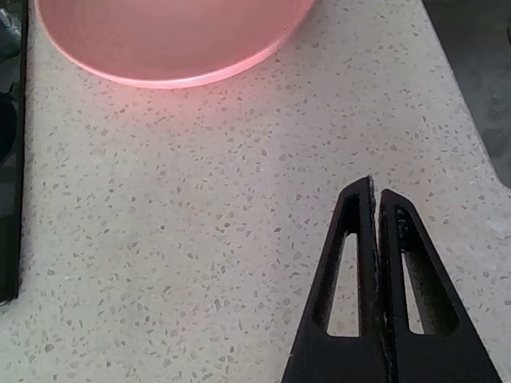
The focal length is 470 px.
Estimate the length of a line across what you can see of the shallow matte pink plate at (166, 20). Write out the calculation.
Actual size ≈ 17.4 cm
Endpoints: (40, 20), (303, 20)
Size in the image = 303 − 40 = 263 px
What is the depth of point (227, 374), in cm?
24.5
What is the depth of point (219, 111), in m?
0.306
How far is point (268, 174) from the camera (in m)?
0.287
